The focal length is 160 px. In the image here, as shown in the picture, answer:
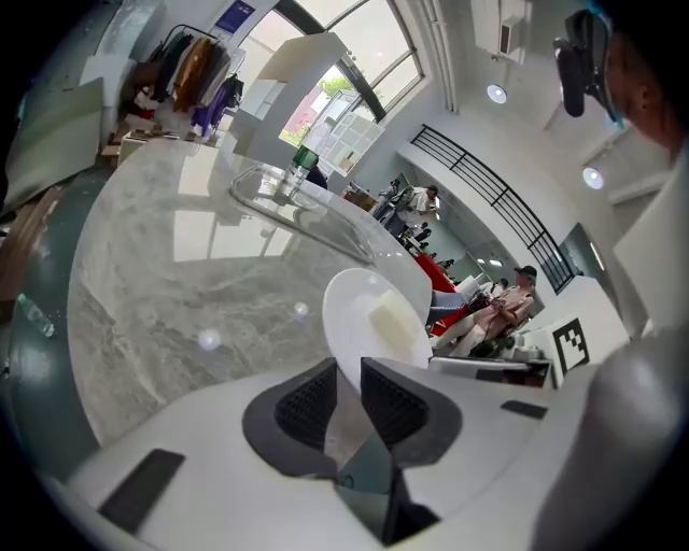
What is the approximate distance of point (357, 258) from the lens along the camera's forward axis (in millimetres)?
375

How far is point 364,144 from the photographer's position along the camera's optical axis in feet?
8.09

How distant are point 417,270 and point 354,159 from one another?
110.86 inches

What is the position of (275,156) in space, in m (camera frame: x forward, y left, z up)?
(1.392, 0.757, 1.246)

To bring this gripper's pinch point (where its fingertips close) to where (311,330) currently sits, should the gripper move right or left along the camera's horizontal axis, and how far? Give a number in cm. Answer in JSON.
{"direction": "left", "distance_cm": 4.5}

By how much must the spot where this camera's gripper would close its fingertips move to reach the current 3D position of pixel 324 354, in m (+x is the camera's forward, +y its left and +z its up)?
(0.042, 0.031, -0.027)

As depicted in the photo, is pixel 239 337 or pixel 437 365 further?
pixel 437 365

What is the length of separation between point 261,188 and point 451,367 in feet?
1.45

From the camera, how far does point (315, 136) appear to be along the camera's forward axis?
0.36m

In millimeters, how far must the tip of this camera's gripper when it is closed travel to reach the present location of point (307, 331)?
69

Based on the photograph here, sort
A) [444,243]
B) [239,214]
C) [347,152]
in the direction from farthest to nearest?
[444,243], [347,152], [239,214]

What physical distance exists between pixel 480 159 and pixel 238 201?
568.4cm

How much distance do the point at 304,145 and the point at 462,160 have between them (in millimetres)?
5291

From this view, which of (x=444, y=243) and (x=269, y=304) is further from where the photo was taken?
(x=444, y=243)

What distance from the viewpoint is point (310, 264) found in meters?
0.24

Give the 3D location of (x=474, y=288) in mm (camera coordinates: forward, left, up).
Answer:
(1531, -1413, -155)

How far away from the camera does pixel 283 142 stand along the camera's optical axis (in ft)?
4.34

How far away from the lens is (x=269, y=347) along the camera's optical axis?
4.84 inches

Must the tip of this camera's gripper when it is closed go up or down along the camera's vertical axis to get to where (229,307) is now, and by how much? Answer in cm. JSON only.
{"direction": "up", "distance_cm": 2.5}

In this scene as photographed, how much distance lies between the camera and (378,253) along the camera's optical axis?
53.1cm

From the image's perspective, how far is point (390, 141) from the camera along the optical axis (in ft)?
11.69

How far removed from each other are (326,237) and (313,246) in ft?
0.23

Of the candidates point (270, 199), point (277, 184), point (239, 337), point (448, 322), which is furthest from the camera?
point (448, 322)

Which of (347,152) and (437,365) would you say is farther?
(347,152)

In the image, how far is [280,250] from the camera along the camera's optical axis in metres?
0.22

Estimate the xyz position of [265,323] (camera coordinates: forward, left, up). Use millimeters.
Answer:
(135, 74, -44)

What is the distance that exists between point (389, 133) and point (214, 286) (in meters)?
5.00
